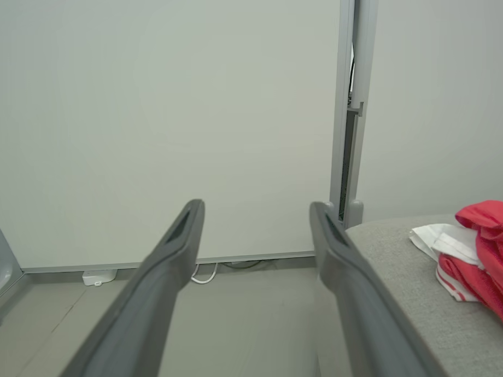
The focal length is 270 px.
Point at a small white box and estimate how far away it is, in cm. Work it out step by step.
Location: (99, 276)
Endpoints: (82, 279), (115, 277)
Apparent span = √((115 - 82)² + (279 - 277)²) = 33 px
Real span ≈ 9.8 cm
Depth = focal length × real span / apparent span = 270 × 9.8 / 33 = 80.2 cm
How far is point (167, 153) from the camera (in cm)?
66.2
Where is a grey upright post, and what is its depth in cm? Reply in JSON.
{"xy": [341, 110], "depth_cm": 63.0}
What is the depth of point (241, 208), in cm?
73.4
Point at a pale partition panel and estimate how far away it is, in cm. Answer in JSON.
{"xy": [157, 136], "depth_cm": 64.2}
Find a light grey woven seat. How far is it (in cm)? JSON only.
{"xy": [458, 339], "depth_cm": 23.2}
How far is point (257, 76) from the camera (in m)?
0.59
